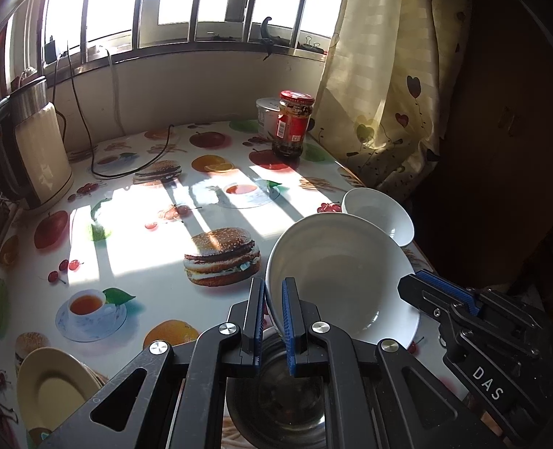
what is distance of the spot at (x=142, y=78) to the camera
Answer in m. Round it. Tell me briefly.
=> The range from the camera to the spot at (x=142, y=78) is 0.38 m.
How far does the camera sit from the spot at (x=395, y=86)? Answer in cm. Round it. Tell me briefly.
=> The spot at (x=395, y=86) is at a depth of 50 cm.
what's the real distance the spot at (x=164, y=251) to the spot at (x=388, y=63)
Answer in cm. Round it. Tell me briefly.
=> The Euclidean distance from the spot at (x=164, y=251) to the spot at (x=388, y=63) measures 61 cm.
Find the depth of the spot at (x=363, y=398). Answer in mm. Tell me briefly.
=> The estimated depth of the spot at (x=363, y=398) from the camera is 44 mm.
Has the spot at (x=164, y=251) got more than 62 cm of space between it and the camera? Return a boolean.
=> false
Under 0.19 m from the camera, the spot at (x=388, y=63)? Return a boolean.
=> false
